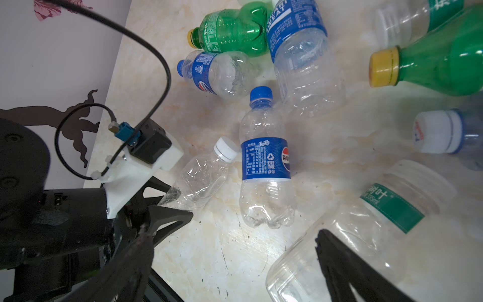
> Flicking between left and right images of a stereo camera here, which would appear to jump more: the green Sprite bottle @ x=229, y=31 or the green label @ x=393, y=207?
the green label
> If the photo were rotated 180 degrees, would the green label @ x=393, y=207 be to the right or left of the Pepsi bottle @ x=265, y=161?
left
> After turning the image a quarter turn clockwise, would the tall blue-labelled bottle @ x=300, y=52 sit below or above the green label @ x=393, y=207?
above
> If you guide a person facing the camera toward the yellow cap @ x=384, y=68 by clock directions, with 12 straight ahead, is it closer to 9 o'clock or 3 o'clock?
9 o'clock
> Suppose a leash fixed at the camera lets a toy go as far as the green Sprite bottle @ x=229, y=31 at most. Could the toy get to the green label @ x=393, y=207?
yes
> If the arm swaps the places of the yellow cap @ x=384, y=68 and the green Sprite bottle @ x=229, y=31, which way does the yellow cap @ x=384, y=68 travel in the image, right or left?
left
